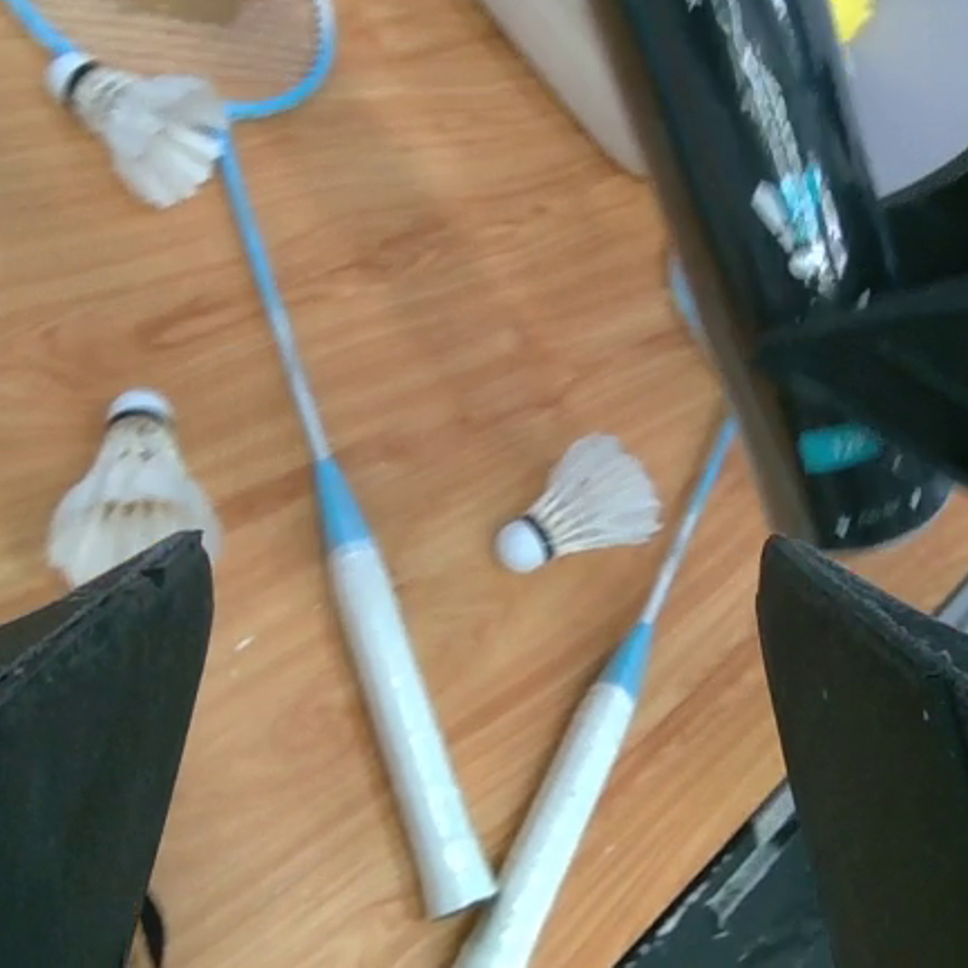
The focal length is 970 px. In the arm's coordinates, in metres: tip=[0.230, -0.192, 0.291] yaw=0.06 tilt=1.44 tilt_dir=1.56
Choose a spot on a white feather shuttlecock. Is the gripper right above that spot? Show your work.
White feather shuttlecock: at (595, 508)
Going straight down, the gripper lands at: (131, 821)
Error right in the picture ~ 0.191 m
Error up in the picture ~ 0.161 m
Picture right, in the arm's axes = (cos(yaw), sin(yaw)) = (cos(0.06), sin(0.06)) = (0.998, 0.060)
Picture up, in the arm's axes = (-sin(yaw), cos(yaw)) = (-0.060, 0.998)
Move = error right * picture right + error up * picture up = 0.191 * (0.998, 0.060) + 0.161 * (-0.060, 0.998) = (0.181, 0.172) m
Target = tip + move = (0.230, -0.192) + (0.181, 0.172) = (0.411, -0.020) m
Length of the move = sqrt(0.181**2 + 0.172**2) = 0.250 m
Lined up (within 0.02 m)? 0.250 >= 0.02, so no
